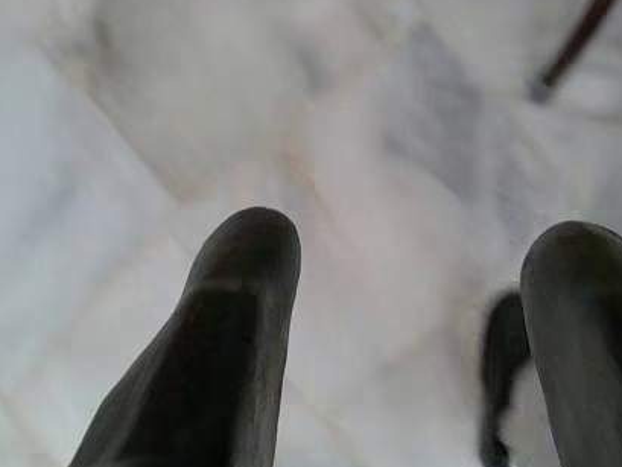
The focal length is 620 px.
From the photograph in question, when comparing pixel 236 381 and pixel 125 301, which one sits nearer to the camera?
pixel 236 381

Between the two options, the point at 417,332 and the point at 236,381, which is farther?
the point at 417,332

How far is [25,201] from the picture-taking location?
72.4 centimetres

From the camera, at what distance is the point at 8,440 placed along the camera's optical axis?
709 millimetres

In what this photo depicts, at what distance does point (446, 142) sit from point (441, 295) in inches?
6.64

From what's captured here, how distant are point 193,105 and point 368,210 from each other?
22.9cm

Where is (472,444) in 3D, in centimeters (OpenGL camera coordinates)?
(17.3, -22.7, -65.0)

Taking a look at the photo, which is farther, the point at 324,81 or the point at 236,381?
the point at 324,81

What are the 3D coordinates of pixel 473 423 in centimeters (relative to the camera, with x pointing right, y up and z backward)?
(17.4, -20.4, -65.0)

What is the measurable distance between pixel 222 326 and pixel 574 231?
0.060 metres

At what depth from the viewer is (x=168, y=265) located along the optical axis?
70.1cm

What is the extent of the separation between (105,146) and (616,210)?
57.0 centimetres

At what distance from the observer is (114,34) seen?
72.7 centimetres

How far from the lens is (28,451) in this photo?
0.706 metres

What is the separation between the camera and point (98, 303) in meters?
0.708

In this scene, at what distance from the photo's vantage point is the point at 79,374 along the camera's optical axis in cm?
70.5

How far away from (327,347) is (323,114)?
0.255 metres

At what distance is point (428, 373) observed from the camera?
0.658 m

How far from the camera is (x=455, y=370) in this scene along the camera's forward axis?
65.5 centimetres

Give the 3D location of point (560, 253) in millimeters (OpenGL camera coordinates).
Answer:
(38, -3, -93)

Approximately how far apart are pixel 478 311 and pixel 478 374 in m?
0.068
